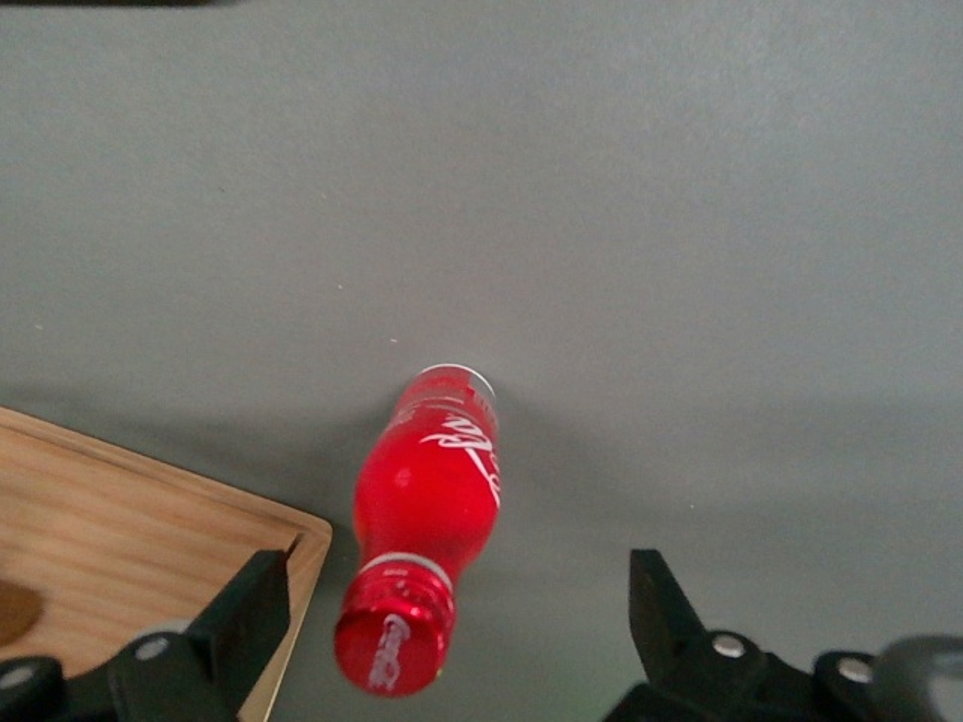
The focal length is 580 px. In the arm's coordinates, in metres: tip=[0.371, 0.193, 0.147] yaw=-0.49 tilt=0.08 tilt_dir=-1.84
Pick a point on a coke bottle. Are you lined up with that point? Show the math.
Coke bottle: pixel (426, 516)
Spot straight below the gripper: (457, 499)
Offset right in the picture ~ -0.010 m
Offset up in the picture ~ -0.003 m
Picture right, in the arm's axes = (cos(yaw), sin(yaw)) = (cos(-0.49), sin(-0.49)) = (0.882, -0.471)
Picture up, in the arm's axes = (-sin(yaw), cos(yaw)) = (0.471, 0.882)
Move = offset right * picture right + offset up * picture up = -0.010 * (0.882, -0.471) + (-0.003) * (0.471, 0.882) = (-0.010, 0.002) m
New position = tip + move = (0.371, 0.193) + (-0.010, 0.002) = (0.361, 0.195) m
Length of the move = sqrt((-0.010)**2 + 0.002**2) = 0.010 m
Lined up (within 0.02 m)? 0.010 < 0.02, so yes
